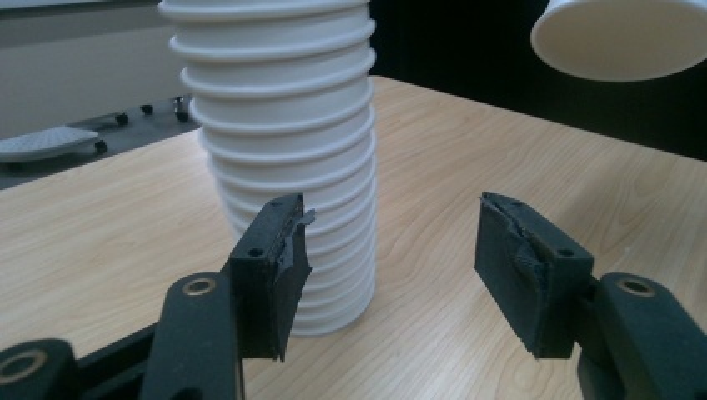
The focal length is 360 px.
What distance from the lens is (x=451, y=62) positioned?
4.069 feet

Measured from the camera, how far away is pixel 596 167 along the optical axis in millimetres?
385

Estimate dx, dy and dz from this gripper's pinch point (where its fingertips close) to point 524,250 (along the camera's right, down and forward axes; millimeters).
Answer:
(28, 4, -33)

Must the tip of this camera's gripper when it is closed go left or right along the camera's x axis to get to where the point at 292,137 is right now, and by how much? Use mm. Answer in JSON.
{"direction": "left", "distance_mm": 35}

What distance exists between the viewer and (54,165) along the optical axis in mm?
1621

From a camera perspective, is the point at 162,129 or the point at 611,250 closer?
the point at 611,250

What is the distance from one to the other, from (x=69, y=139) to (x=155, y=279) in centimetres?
180.8

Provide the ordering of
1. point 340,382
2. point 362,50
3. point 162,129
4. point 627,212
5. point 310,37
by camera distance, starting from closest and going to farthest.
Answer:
point 310,37 < point 362,50 < point 340,382 < point 627,212 < point 162,129

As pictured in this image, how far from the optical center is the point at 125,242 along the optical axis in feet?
0.990

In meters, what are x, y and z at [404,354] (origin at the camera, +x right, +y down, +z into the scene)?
(0.030, 0.091, 0.214)

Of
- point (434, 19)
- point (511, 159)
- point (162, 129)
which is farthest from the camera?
point (162, 129)

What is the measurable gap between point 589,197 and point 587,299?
32.5cm

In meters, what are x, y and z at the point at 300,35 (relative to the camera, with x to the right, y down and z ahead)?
(-0.019, -0.059, 0.130)

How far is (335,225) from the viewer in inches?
7.20

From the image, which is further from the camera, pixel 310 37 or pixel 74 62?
pixel 74 62

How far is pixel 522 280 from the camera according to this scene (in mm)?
80

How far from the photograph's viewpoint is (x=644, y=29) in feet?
0.636

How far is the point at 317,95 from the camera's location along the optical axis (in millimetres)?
144

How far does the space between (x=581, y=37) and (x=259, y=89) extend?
19.6cm

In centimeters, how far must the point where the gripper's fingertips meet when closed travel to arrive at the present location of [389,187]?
25.0

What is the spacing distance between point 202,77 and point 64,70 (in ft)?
4.626

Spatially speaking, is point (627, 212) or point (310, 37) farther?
point (627, 212)

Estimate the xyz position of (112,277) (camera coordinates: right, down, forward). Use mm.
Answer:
(-181, 58, 269)

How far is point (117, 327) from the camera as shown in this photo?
0.764ft

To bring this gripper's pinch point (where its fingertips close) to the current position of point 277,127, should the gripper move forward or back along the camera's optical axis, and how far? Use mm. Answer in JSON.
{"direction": "forward", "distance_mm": 31}

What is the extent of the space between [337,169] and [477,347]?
141 millimetres

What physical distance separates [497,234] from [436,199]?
254 mm
